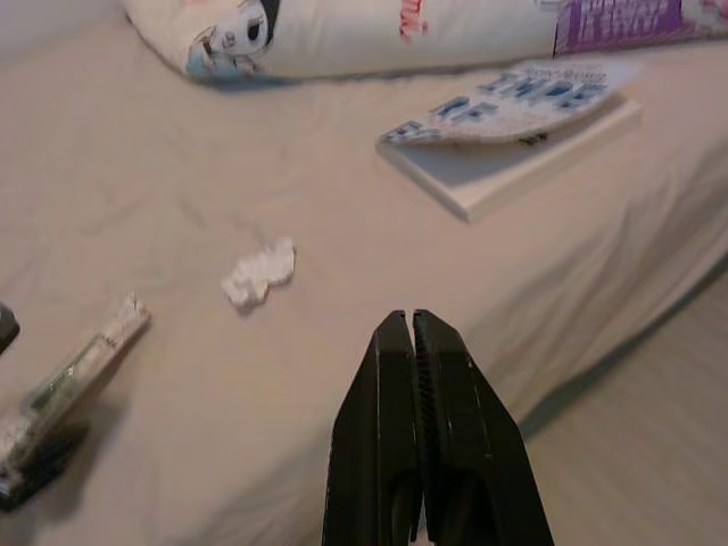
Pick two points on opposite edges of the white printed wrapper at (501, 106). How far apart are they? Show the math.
Physical span ≈ 22.5 cm
Edges: (384, 140), (639, 67)
Apparent span = √((639 − 384)² + (140 − 67)²) = 265 px
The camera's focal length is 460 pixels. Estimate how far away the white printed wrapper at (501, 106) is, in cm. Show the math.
Depth = focal length × physical span ÷ apparent span = 460 × 22.5 ÷ 265 = 39.1 cm
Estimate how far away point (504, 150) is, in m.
0.40
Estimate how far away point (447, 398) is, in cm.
7.5
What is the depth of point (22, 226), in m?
0.48
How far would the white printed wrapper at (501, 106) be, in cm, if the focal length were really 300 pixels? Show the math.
Depth = focal length × physical span ÷ apparent span = 300 × 22.5 ÷ 265 = 25.5 cm
